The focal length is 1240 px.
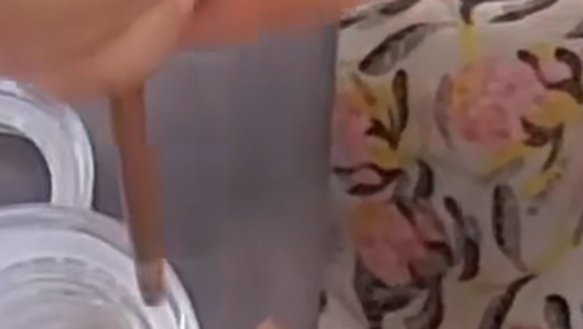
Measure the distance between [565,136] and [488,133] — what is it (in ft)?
0.104

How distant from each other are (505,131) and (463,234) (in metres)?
0.042

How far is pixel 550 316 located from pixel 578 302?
0.013 meters

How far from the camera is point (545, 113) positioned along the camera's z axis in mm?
467

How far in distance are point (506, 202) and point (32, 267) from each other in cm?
25.2

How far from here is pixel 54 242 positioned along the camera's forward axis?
260 mm

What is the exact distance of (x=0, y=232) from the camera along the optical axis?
257 millimetres

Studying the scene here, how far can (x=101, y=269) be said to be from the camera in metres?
0.263

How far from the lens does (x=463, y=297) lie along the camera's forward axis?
0.477 m

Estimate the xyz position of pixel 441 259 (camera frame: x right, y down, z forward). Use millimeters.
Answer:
(58, 37, 490)

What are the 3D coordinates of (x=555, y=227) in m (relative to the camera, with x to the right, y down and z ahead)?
(0.093, 0.023, 0.453)

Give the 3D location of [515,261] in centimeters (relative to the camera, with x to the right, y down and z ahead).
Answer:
(8.1, 3.5, 46.4)

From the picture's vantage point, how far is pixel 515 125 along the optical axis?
1.560 feet

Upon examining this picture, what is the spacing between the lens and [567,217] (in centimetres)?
45.1

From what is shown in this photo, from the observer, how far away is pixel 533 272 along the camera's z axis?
45.5 centimetres

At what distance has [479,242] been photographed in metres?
0.479
